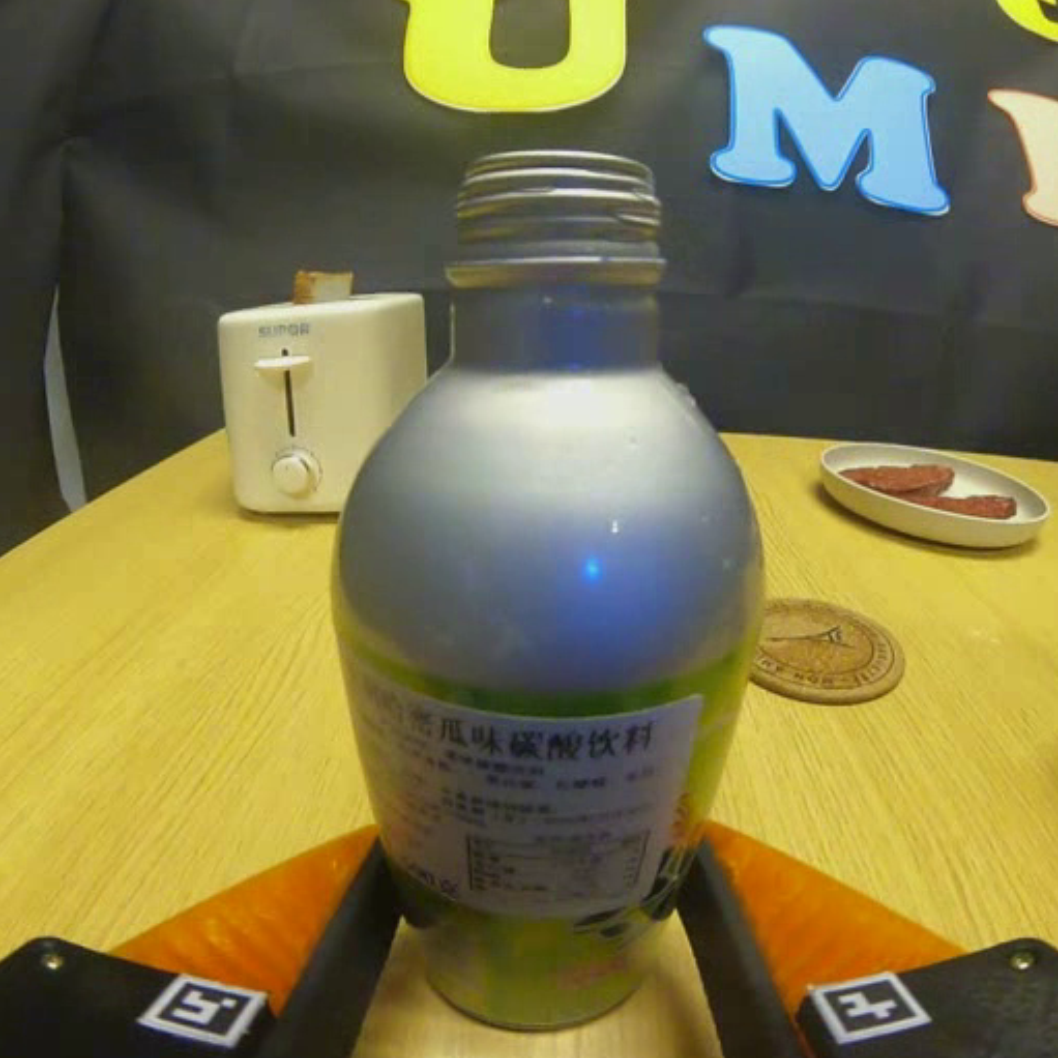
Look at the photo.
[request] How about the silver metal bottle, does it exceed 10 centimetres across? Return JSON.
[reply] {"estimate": false}
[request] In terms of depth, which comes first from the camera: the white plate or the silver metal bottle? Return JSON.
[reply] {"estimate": "silver metal bottle"}
